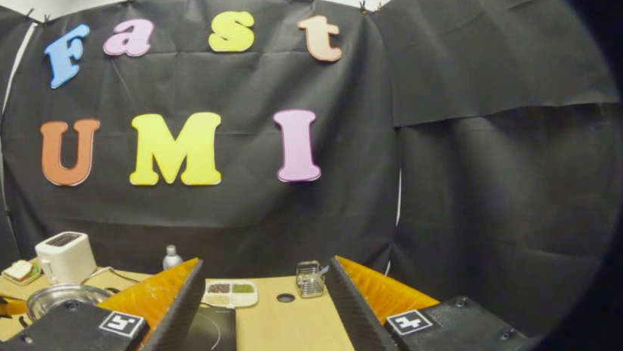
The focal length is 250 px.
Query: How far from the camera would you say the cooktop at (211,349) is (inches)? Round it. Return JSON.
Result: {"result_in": 13}
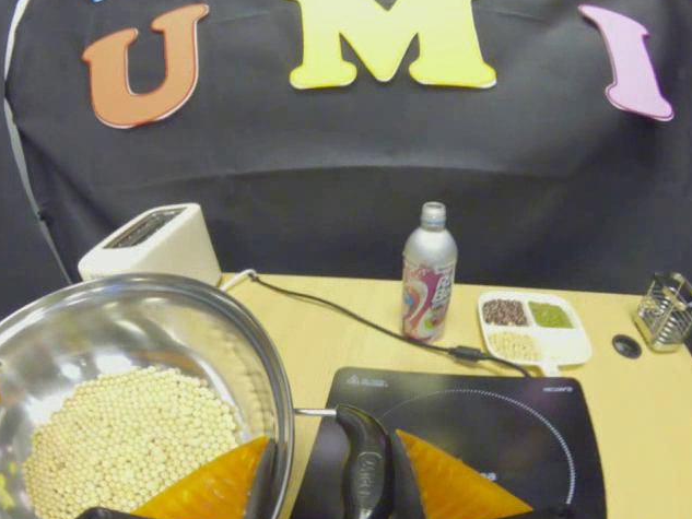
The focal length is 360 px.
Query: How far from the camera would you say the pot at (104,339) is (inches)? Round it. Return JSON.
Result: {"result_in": 9}
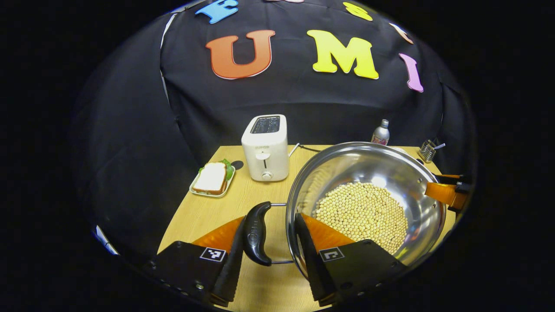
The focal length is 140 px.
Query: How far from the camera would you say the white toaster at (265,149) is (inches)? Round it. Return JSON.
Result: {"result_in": 13}
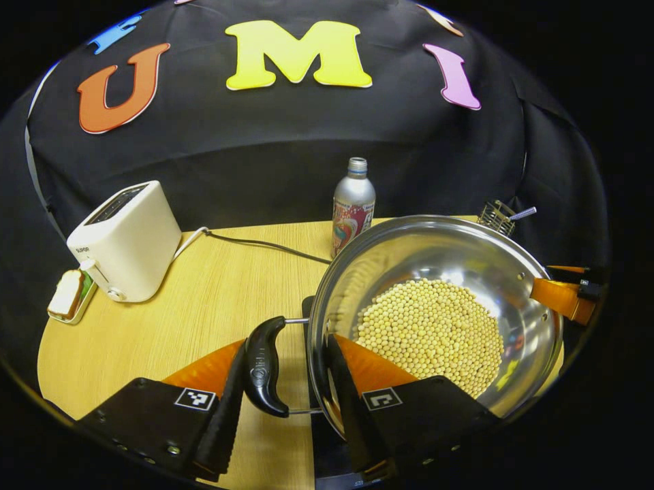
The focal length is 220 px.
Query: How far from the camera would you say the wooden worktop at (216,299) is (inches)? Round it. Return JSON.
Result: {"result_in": 11}
